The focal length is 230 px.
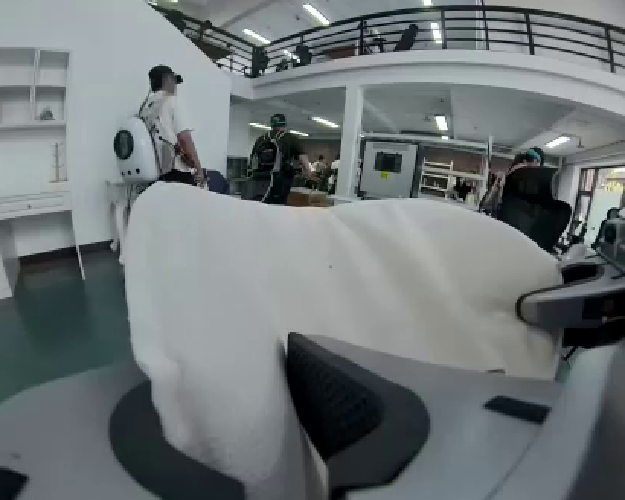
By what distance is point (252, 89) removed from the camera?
3870 mm

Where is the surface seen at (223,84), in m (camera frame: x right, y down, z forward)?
(-1.009, -2.013, 2.228)

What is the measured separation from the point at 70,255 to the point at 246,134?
4.909m

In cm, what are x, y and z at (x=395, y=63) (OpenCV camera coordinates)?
(126.0, -247.5, 258.3)

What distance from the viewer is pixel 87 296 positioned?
45.15 inches

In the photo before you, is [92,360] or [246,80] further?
[246,80]

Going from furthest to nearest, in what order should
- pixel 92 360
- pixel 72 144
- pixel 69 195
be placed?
pixel 72 144 > pixel 69 195 > pixel 92 360

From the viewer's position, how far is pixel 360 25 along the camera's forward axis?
275.7 cm

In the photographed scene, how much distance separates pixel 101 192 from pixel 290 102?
4579 millimetres

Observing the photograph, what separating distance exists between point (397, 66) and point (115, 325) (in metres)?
4.166

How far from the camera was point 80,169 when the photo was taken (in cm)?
131.5

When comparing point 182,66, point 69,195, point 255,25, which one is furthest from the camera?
point 255,25

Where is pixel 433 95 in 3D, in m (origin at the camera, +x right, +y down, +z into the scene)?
(2.134, -2.469, 3.272)

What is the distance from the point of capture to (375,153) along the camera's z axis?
64.92 inches

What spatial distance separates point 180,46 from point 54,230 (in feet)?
7.556

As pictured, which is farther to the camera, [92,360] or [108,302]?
[108,302]

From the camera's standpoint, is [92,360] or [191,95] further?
[191,95]

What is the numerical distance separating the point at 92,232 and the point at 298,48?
4862 millimetres

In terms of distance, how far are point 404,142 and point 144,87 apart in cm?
240.0

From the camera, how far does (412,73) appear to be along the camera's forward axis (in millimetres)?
2595

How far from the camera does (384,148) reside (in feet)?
5.280

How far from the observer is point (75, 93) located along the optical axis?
1027 millimetres

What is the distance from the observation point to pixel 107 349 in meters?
0.904
